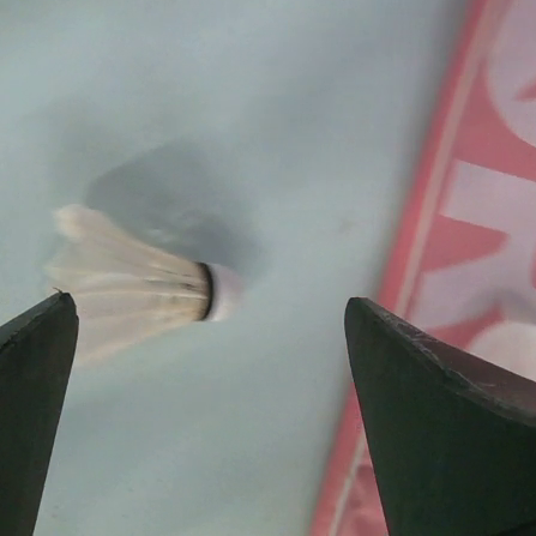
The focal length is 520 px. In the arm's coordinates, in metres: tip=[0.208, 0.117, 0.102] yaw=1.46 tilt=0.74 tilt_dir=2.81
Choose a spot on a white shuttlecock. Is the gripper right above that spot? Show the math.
White shuttlecock: at (142, 290)
Spot straight below the gripper: (177, 266)
Gap right in the picture ≈ -0.014 m
Gap up in the picture ≈ -0.012 m
Picture right, in the arm's axes = (cos(yaw), sin(yaw)) = (cos(1.46), sin(1.46)) = (0.111, 0.994)
Picture up, in the arm's axes = (-sin(yaw), cos(yaw)) = (-0.994, 0.111)
Move = gap right × picture right + gap up × picture up = -0.014 × (0.111, 0.994) + (-0.012) × (-0.994, 0.111) = (0.010, -0.015) m
Target = tip + move = (0.208, 0.117) + (0.010, -0.015) = (0.218, 0.102) m
Distance to move = √(0.010² + (-0.015)²) = 0.018 m
Lined up (within 0.02 m)? 0.018 < 0.02, so yes
